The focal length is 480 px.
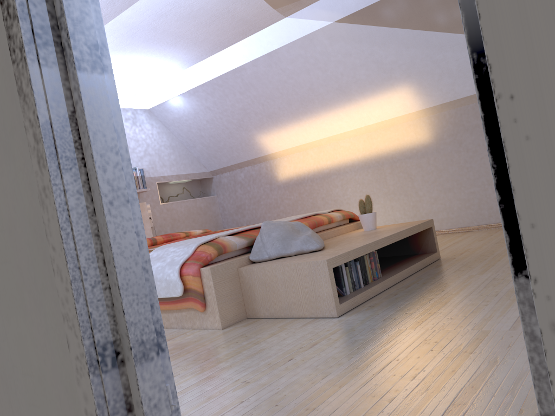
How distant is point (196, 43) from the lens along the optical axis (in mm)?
4798

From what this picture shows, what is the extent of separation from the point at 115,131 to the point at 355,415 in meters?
1.00

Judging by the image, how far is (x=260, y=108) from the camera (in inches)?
222

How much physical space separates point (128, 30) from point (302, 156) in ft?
8.51

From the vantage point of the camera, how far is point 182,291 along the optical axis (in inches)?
109

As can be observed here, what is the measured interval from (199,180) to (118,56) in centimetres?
272

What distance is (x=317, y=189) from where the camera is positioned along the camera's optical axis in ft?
19.4

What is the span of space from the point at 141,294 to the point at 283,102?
15.0ft

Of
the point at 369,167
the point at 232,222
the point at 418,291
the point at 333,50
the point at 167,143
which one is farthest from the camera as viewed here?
the point at 232,222

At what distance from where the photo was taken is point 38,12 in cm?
106

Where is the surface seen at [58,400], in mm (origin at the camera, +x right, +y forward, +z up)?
(-693, 1522, -610)

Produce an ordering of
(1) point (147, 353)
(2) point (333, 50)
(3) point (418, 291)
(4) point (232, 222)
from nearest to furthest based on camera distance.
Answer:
(1) point (147, 353) < (3) point (418, 291) < (2) point (333, 50) < (4) point (232, 222)

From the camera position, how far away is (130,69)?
517 cm

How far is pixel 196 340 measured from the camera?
2582 mm

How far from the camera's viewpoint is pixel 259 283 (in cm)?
278

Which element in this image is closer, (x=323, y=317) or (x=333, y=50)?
(x=323, y=317)

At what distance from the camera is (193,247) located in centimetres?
291

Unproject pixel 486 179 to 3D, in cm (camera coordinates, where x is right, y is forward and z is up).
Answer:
(204, 468, 28)

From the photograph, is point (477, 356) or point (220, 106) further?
point (220, 106)

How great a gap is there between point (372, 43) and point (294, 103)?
1.20 meters

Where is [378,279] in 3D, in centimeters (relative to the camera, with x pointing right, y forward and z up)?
(62, 298, -45)

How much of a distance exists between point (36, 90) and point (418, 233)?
3112 mm
